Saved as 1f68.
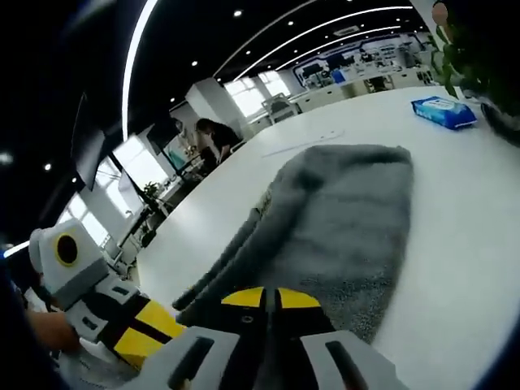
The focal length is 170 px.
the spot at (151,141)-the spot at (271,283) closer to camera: the spot at (271,283)
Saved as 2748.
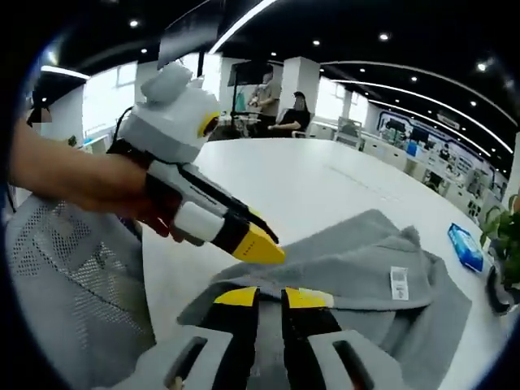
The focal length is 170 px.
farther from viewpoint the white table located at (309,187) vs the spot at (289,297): the white table located at (309,187)
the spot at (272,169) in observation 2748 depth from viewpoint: 0.48 meters
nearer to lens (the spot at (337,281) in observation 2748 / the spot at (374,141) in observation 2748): the spot at (337,281) in observation 2748
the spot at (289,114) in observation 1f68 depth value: 2.39 meters
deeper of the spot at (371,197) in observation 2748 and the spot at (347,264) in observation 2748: the spot at (371,197) in observation 2748
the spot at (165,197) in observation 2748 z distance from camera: 0.10 meters
